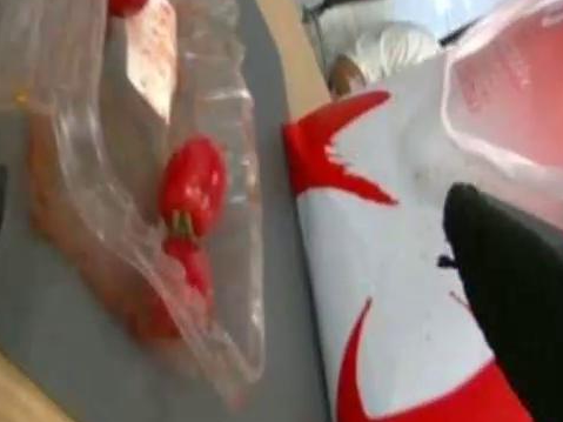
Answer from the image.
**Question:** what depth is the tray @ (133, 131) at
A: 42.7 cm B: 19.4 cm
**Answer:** B

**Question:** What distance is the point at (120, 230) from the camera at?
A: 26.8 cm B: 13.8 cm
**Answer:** B

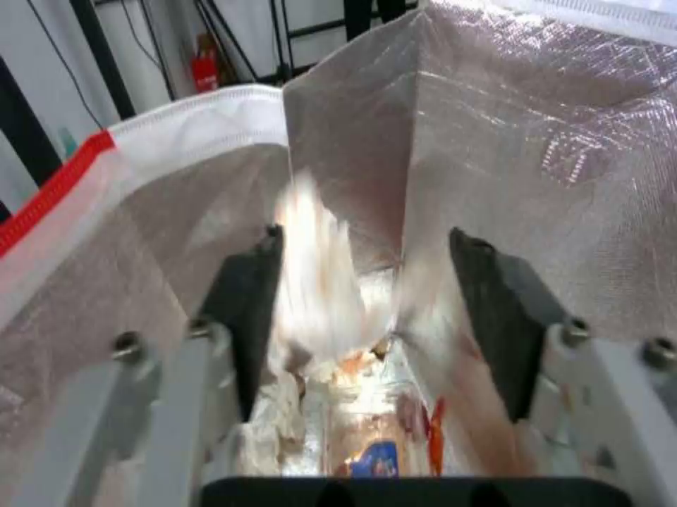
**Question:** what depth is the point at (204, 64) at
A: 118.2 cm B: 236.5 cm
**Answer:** B

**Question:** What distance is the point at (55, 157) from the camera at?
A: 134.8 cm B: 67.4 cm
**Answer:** B

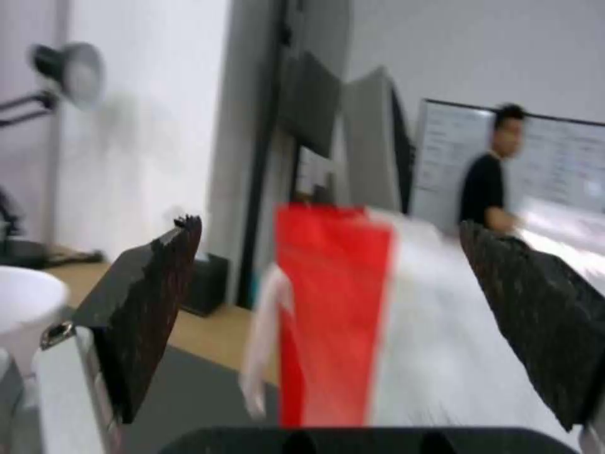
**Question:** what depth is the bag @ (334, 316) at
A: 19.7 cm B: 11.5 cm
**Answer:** A

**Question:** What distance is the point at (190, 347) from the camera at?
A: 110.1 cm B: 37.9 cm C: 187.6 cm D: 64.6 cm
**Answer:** D

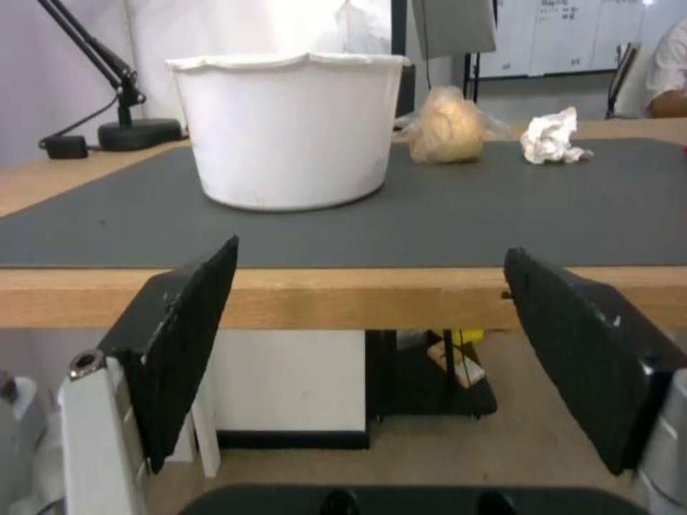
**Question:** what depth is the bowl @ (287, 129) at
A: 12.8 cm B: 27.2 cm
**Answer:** B

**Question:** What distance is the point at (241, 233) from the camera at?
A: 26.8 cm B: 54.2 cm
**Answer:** A

